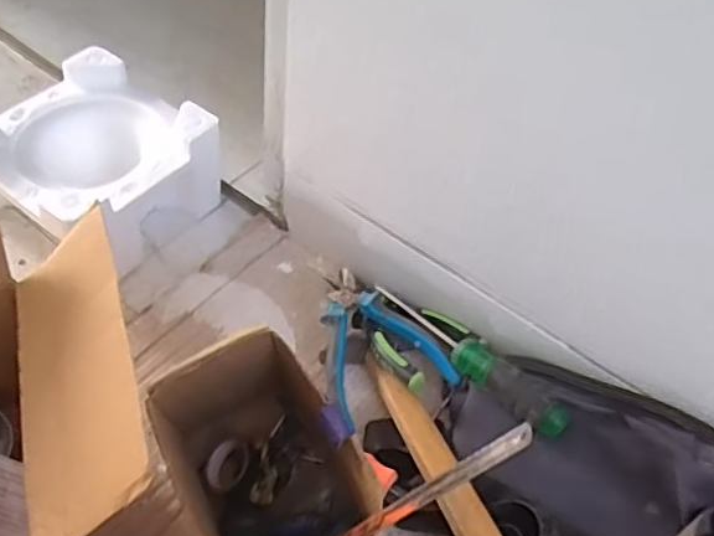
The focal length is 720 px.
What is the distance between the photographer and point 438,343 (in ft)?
2.135

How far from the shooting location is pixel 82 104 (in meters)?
0.719

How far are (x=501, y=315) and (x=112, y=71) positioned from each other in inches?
19.09

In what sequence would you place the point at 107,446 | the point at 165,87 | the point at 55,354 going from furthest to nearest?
the point at 165,87 > the point at 55,354 > the point at 107,446

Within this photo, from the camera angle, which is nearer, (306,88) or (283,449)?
(283,449)

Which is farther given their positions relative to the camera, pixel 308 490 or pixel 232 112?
pixel 232 112

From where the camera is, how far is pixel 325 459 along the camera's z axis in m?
0.577

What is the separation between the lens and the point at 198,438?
1.933 feet

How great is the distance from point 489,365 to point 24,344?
369mm

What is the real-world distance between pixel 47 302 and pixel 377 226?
32.3 centimetres

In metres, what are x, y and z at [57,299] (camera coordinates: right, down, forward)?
(-0.199, 0.021, 0.459)

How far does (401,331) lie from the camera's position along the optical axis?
0.656 m

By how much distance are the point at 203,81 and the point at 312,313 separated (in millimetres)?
373

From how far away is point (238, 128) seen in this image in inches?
33.77

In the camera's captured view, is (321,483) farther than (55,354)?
Yes

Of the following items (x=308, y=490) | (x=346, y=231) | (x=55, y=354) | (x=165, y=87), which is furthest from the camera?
(x=165, y=87)

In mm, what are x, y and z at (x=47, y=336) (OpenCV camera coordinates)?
(-202, 45, 450)

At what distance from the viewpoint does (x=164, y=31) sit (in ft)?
3.252

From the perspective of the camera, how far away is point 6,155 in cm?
69.2

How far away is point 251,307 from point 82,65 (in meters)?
0.326

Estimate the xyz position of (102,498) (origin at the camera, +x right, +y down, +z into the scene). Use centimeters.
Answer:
(-13.6, 12.3, 37.4)

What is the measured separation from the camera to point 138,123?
0.749 metres

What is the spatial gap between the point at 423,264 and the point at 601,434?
0.675 feet
